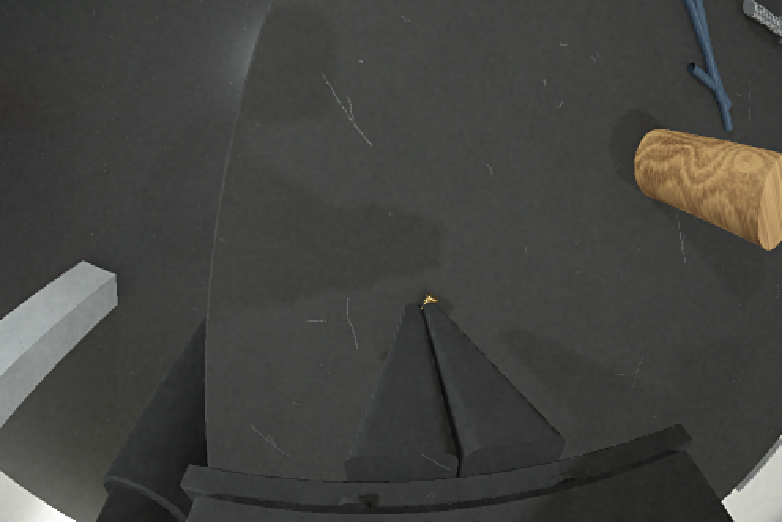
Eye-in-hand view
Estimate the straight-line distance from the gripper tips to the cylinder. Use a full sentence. The gap from the gripper tips to the cylinder is around 5 inches.
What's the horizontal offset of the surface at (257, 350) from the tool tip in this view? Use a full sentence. For the fingers to line up with the surface at (257, 350), the hand should shift 3 inches left.
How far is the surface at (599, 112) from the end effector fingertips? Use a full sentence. Distance from the claw tips to the surface at (599, 112) is estimated at 5 inches.
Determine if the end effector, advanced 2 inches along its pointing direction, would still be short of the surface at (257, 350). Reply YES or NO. NO
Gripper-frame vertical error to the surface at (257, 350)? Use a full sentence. To bring the jaws onto the surface at (257, 350) vertically in the wrist view, the gripper should travel 2 inches down.
